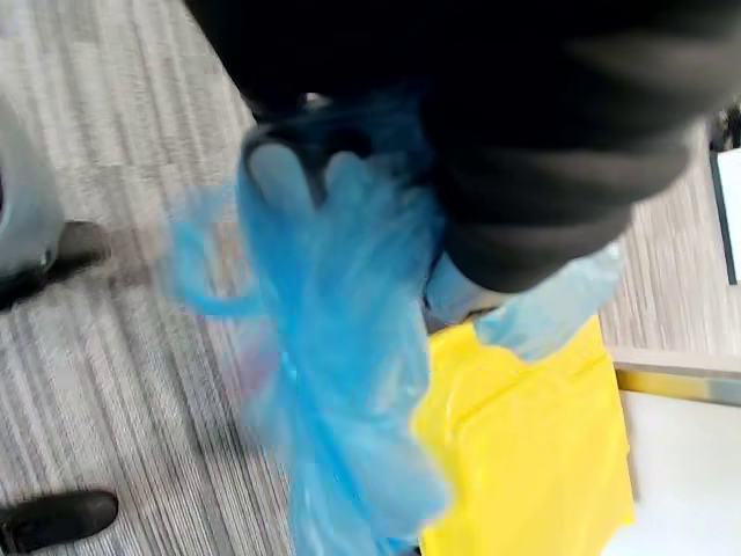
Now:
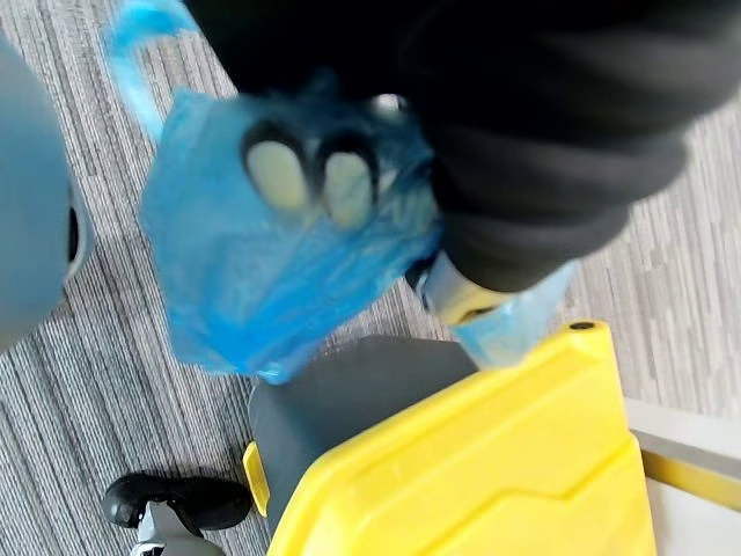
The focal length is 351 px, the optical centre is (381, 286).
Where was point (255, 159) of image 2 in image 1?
moved
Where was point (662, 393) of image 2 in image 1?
hidden
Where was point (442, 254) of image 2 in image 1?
on the gripper
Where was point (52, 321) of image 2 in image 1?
[134, 283]
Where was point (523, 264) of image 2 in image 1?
on the gripper
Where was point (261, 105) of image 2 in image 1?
moved
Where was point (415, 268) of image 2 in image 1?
on the gripper
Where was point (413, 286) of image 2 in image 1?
on the gripper
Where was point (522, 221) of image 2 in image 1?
on the gripper
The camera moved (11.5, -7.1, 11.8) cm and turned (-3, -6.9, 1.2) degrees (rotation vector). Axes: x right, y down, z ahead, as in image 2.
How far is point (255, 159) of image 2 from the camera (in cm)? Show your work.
In image 1: it moved, so can't triangulate
Estimated depth ≈ 8.0 cm
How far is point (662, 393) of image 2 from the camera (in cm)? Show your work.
In image 1: hidden, so can't triangulate
Estimated depth ≈ 112.5 cm
